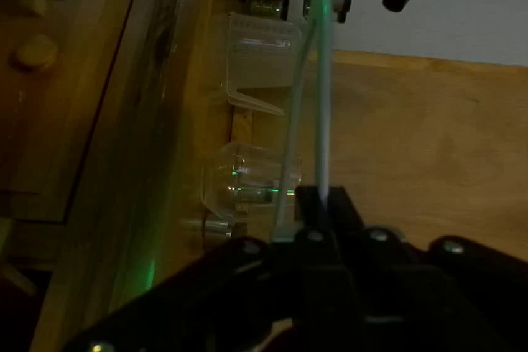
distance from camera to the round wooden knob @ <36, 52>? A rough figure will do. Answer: 0.51 m
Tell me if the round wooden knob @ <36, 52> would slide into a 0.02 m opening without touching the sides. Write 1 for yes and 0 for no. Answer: 0
